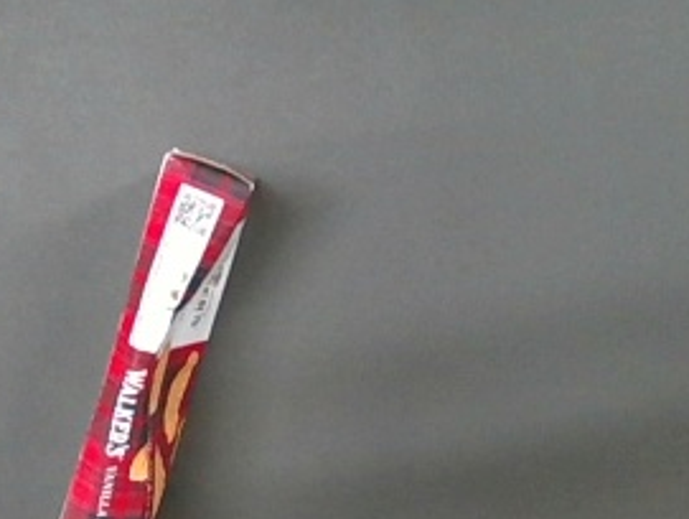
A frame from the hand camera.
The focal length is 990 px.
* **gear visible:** no
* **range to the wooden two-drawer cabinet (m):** wooden two-drawer cabinet not visible
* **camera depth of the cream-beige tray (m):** no cream-beige tray in view
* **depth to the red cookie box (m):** 0.43
